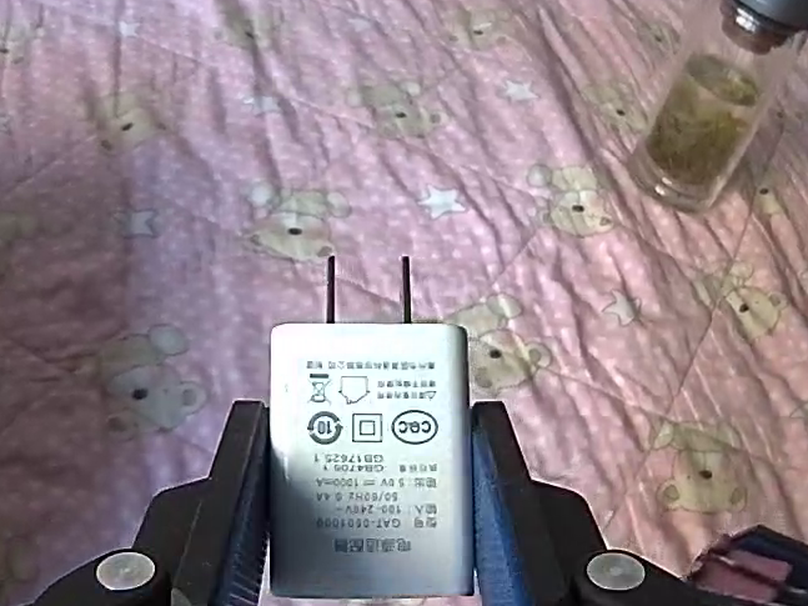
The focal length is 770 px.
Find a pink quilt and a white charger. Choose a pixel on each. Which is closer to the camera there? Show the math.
Pink quilt: pixel (181, 115), depth: about 47.2 cm
White charger: pixel (369, 402), depth: about 11.1 cm
Depths: 11.1 < 47.2
Answer: white charger
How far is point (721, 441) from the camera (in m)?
0.37
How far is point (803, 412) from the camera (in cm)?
38.0
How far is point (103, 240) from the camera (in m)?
0.40
